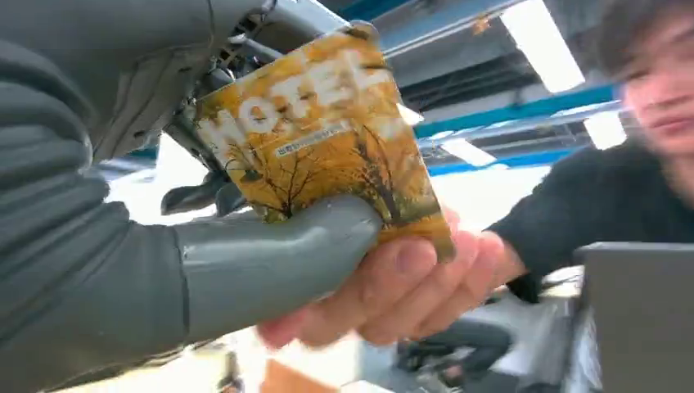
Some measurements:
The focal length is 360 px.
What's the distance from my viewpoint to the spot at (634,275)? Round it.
16 cm
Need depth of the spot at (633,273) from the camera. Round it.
16 cm
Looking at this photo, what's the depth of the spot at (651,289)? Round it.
15 cm
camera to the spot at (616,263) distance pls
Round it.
16 cm
